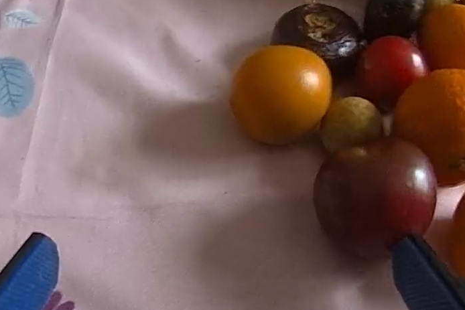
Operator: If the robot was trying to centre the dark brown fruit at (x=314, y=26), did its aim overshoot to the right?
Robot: no
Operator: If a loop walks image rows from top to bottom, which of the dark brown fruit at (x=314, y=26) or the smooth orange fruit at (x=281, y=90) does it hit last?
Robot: the smooth orange fruit
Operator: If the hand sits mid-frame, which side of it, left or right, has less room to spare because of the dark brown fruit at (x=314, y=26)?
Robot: right
